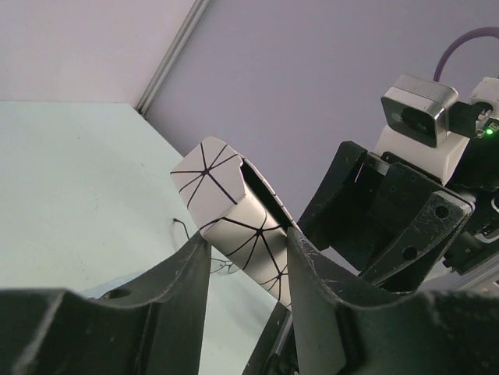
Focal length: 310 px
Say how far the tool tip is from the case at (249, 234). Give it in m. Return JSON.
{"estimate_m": 0.010}

